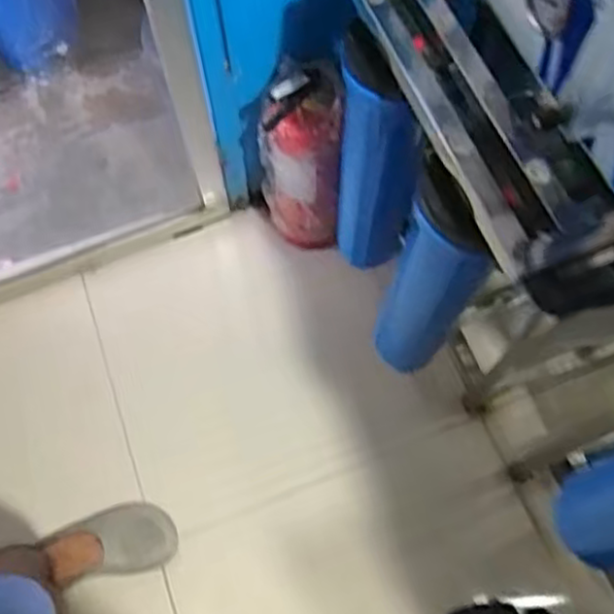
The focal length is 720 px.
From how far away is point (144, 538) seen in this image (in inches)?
45.85

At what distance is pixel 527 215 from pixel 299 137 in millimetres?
432

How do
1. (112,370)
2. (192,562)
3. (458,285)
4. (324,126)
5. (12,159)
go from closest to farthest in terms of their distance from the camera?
(458,285), (324,126), (192,562), (112,370), (12,159)

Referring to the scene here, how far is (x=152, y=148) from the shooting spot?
146.2 cm

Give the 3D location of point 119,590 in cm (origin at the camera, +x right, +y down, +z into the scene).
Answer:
(-29.4, 43.7, 117.4)

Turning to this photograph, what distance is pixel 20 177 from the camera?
1.449 meters

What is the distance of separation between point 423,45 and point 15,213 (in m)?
0.997

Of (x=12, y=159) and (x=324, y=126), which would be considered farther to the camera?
(x=12, y=159)

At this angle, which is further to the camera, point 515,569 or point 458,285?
point 515,569

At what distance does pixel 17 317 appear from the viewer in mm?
1321

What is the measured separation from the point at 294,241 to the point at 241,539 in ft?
1.745

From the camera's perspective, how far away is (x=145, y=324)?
1.359 meters

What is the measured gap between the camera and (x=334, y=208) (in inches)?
45.96

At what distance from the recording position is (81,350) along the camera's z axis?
4.341ft

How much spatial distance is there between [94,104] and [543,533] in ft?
3.989

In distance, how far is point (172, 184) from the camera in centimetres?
145.5

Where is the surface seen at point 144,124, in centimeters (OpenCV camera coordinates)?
(-35.0, -39.2, 149.8)

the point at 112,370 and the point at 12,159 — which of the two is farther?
the point at 12,159

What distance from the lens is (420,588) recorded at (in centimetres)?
128.7

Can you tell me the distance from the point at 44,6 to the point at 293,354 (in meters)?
0.858

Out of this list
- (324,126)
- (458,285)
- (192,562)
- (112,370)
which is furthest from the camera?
(112,370)

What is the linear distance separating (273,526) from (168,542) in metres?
0.173

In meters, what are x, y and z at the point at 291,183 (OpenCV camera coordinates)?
(-0.025, -0.204, 1.157)
